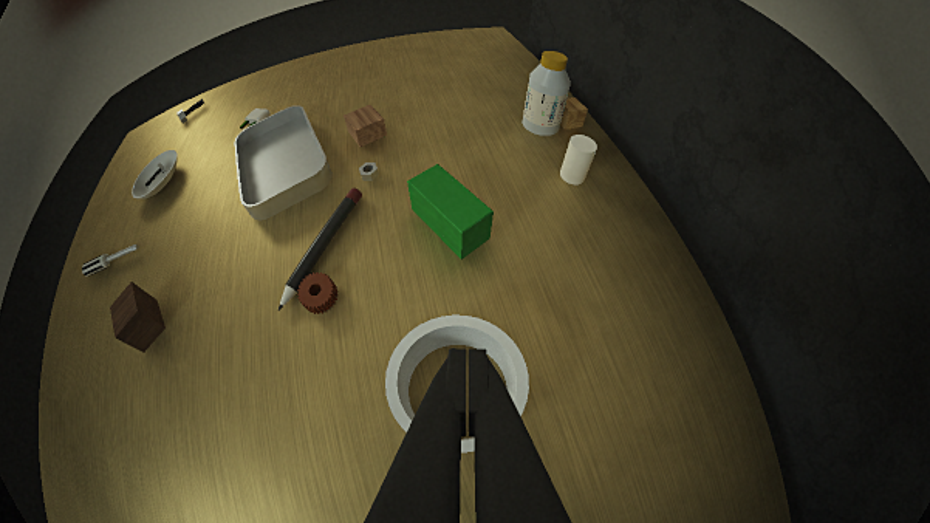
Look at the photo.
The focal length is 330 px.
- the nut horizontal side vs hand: Left.
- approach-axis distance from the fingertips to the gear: 126 mm.
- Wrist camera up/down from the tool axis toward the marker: Up.
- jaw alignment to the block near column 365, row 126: 122 mm left, 130 mm up.
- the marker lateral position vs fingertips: 140 mm left.
